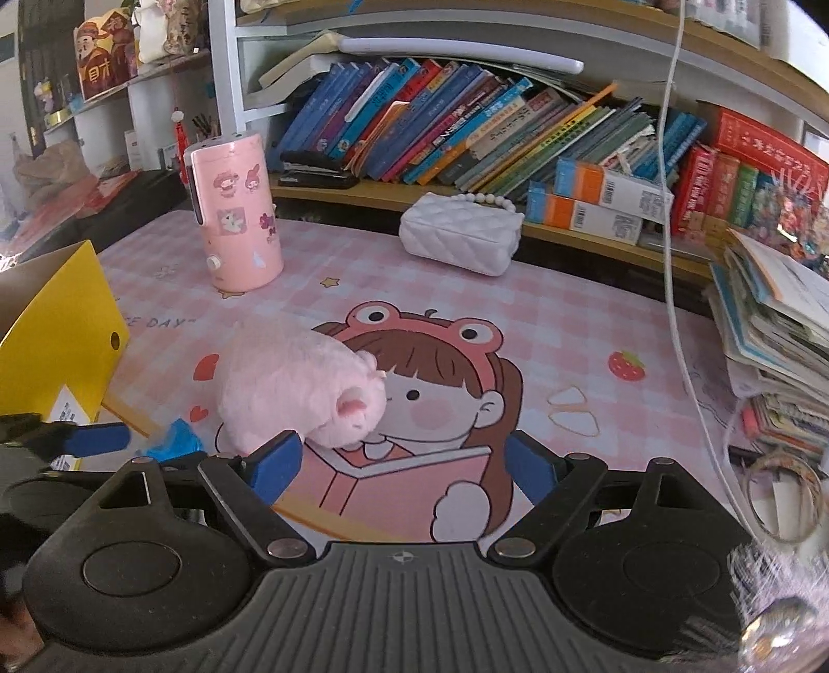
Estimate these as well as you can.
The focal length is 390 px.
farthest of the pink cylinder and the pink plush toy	the pink cylinder
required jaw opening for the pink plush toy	70 mm
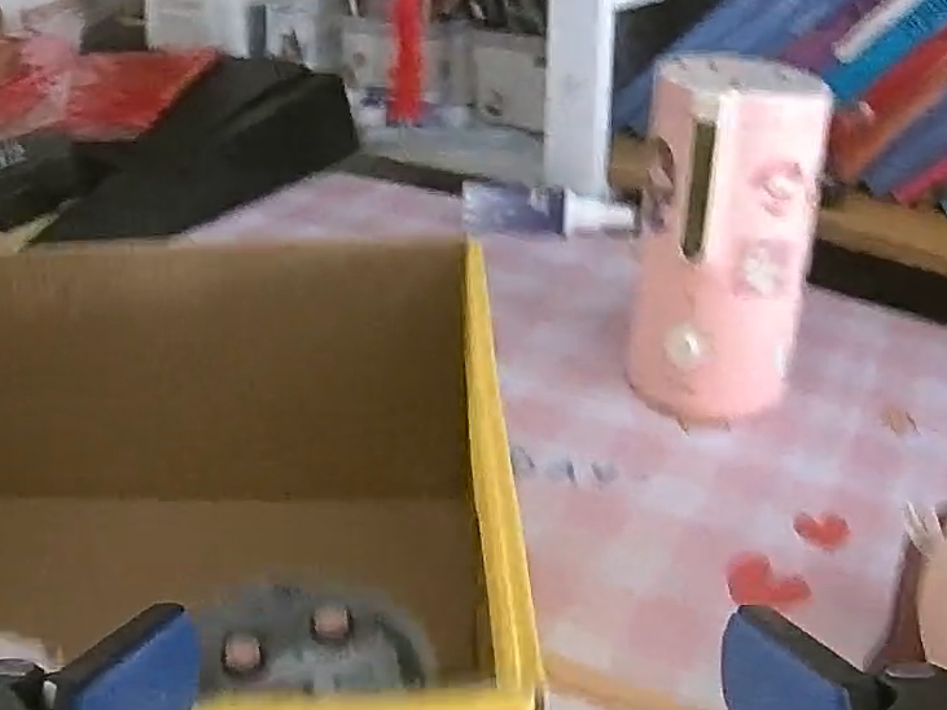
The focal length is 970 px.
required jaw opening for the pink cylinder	79 mm
